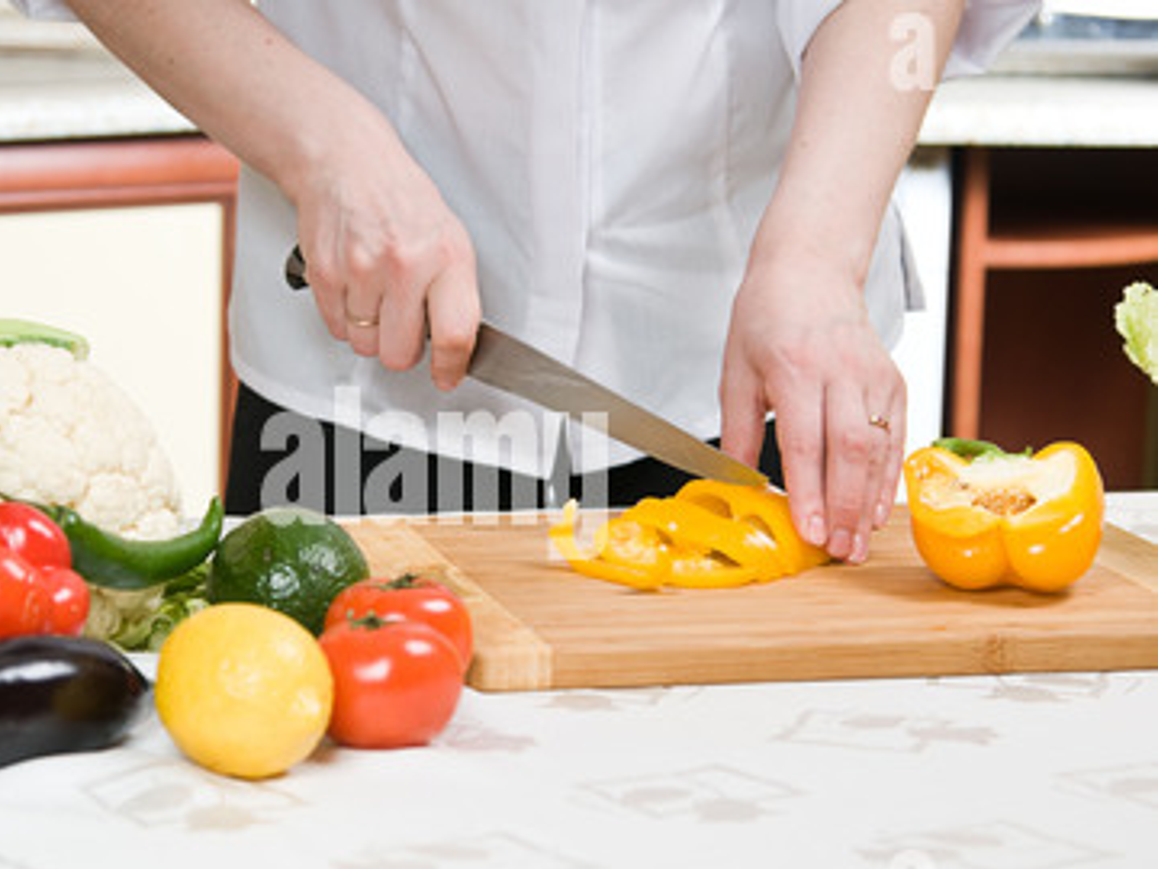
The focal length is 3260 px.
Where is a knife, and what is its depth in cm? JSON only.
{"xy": [580, 397], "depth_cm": 168.0}
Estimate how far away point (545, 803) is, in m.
1.334
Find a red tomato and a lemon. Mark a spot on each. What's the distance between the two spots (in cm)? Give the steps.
Red tomato: at (390, 683), depth ≈ 138.4 cm
Lemon: at (242, 690), depth ≈ 134.6 cm
Gap in the image plane ≈ 6.1 cm
Depth gap = 138.4 - 134.6 = 3.8 cm
Distance = √(gap in the image plane² + depth gap²) = √(6.1² + 3.8²) = 7.2 cm
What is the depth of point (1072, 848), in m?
1.293
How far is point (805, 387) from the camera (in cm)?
167.5
